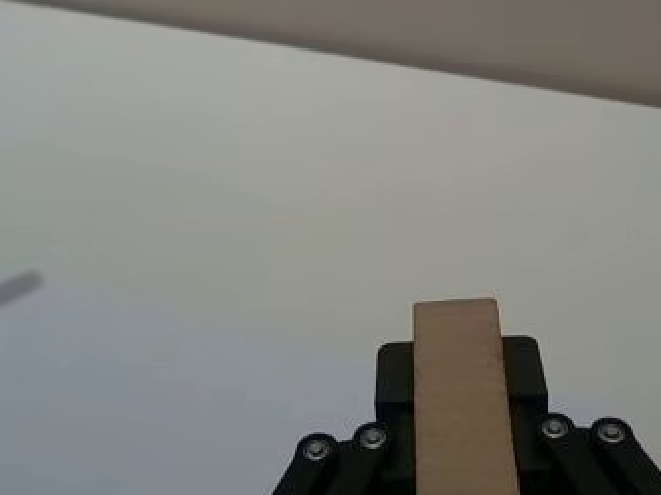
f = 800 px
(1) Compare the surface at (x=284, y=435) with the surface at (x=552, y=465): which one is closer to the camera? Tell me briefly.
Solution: The surface at (x=552, y=465), I think.
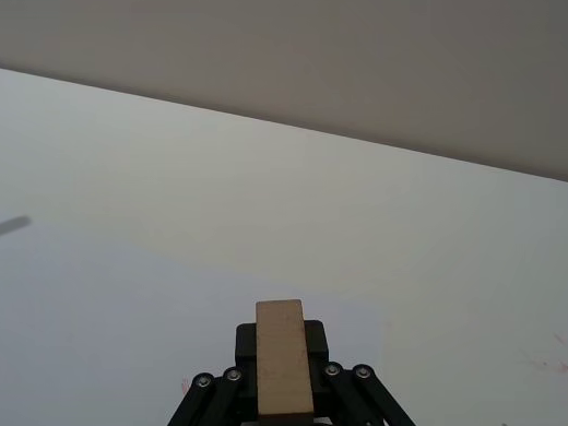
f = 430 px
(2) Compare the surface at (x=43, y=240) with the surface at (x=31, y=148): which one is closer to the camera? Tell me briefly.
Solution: The surface at (x=43, y=240), I think.
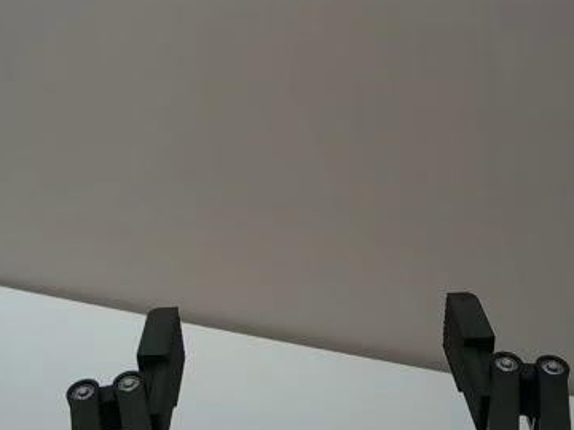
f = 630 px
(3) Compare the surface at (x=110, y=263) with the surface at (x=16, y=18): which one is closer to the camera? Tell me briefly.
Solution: The surface at (x=16, y=18), I think.
